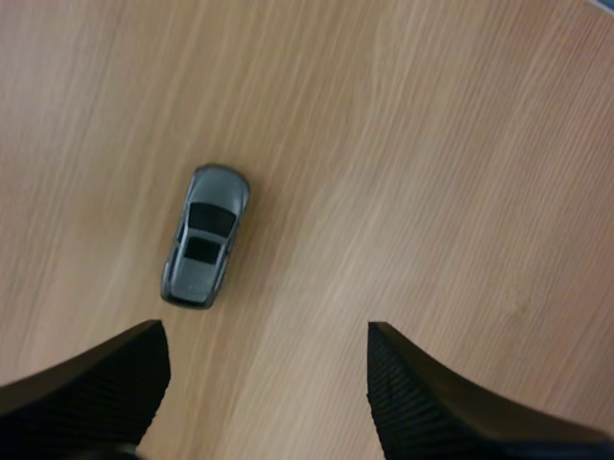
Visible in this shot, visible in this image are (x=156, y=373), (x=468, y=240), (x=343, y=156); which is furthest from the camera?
(x=468, y=240)

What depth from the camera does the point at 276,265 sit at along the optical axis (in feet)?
0.617

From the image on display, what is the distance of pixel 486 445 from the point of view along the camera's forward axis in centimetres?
5.4

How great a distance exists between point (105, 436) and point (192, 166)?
0.117 metres

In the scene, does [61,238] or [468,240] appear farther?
[468,240]

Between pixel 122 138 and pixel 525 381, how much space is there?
26.9 cm

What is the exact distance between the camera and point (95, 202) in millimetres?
166

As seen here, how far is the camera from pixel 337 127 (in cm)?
17.8

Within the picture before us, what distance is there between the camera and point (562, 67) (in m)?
0.192

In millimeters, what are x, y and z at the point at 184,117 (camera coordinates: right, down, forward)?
(-55, -52, 165)

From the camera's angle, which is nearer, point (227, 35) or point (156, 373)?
point (156, 373)

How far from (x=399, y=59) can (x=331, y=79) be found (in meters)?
0.035

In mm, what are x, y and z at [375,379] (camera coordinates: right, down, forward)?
(20, 43, 110)

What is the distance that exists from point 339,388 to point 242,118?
15.4 cm

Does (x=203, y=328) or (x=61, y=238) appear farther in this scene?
(x=203, y=328)

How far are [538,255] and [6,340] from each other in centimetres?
28.1

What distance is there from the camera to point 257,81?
0.548ft

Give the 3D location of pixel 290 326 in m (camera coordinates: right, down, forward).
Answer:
(-0.010, 0.049, 0.197)

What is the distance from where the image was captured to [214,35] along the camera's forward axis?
0.524 ft

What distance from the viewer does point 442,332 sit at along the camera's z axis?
0.707ft

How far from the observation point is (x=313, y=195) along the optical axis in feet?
0.603

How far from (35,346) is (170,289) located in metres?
0.076

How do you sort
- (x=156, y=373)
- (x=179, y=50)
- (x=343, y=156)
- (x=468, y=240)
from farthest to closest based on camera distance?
(x=468, y=240)
(x=343, y=156)
(x=179, y=50)
(x=156, y=373)
